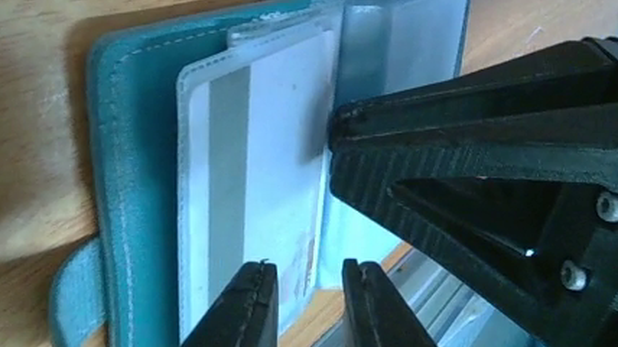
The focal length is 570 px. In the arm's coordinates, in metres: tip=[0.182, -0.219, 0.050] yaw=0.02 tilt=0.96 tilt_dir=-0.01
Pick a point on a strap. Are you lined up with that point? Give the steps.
Strap: pixel (75, 298)
Spot straight below the gripper: (181, 219)
Offset right in the picture ≈ -0.019 m
Offset up in the picture ≈ -0.011 m
Picture right, in the arm's axes = (cos(yaw), sin(yaw)) = (cos(0.02), sin(0.02)) = (1.000, 0.020)
Picture up, in the arm's axes = (-sin(yaw), cos(yaw)) = (-0.020, 1.000)
Move = offset right × picture right + offset up × picture up = -0.019 × (1.000, 0.020) + (-0.011) × (-0.020, 1.000) = (-0.019, -0.011) m
Goal = tip + move = (0.182, -0.219) + (-0.019, -0.011) = (0.163, -0.230) m
Length of the move = √((-0.019)² + (-0.011)²) = 0.022 m
Lined up (within 0.02 m)? 0.022 ≥ 0.02, so no
